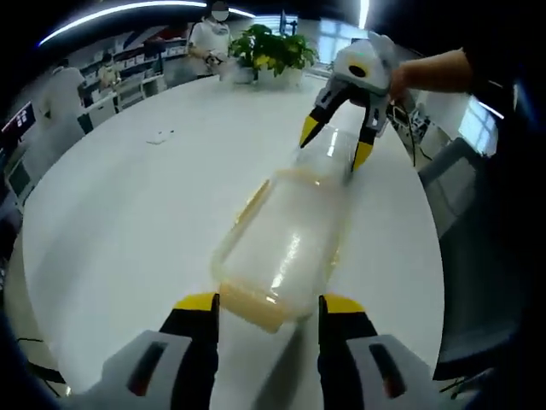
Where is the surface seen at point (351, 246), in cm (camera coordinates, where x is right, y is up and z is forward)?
(9.5, -4.1, 19.3)

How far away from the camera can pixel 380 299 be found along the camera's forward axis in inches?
5.93

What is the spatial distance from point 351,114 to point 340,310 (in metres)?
0.671

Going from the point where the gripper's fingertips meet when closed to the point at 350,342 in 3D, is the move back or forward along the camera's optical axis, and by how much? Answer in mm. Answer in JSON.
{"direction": "back", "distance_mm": 71}

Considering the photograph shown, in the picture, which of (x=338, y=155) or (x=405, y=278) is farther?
(x=338, y=155)

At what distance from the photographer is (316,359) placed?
11.4 centimetres

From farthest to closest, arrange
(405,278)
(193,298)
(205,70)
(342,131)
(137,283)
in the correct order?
(205,70) > (342,131) > (405,278) > (137,283) > (193,298)

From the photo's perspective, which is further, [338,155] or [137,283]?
[338,155]

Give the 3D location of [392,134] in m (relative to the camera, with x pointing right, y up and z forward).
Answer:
(0.432, 0.274, 0.491)

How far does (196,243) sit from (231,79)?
90.2 cm

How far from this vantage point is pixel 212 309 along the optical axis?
0.271 feet

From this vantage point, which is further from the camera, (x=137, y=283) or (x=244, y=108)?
(x=244, y=108)

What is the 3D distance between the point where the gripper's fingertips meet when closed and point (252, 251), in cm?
5.8

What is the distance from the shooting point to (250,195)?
0.231 m

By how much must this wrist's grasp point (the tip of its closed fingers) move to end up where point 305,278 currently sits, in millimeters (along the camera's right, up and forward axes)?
(36, -15, 40)

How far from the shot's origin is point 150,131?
36.0 centimetres

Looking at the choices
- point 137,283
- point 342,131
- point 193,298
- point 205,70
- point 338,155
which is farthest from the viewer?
point 205,70

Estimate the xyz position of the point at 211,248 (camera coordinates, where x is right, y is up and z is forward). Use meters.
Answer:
(-0.062, -0.038, 0.179)

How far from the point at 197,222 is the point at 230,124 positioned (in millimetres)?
278

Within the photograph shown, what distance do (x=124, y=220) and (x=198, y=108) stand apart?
0.424m

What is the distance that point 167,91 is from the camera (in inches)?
27.62

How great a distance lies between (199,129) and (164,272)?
322 millimetres

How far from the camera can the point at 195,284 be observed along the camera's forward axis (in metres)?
0.152

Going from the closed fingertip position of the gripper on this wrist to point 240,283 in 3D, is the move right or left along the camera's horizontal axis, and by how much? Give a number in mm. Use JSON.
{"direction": "left", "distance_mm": 26}

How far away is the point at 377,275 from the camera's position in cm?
16.9

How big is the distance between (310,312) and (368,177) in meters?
0.252

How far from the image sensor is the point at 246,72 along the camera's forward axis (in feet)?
2.223
